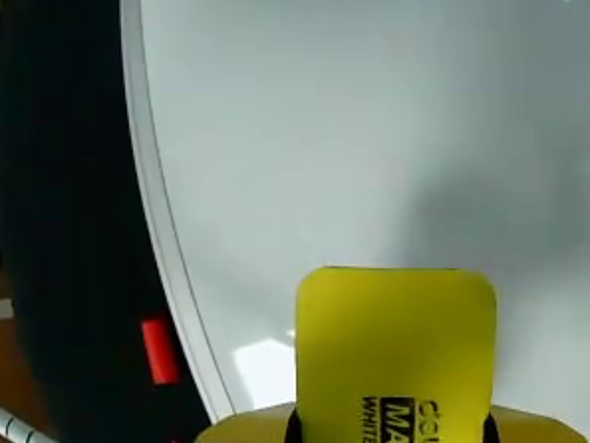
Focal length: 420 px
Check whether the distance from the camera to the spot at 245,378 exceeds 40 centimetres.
No

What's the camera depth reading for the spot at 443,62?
About 20.1 centimetres

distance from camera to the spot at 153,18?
About 25.3 centimetres

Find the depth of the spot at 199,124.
About 23.6 centimetres

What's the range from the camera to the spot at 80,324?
About 25.9 centimetres

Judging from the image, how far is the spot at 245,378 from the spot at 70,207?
About 16.7 centimetres

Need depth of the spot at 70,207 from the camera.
About 26.5 centimetres

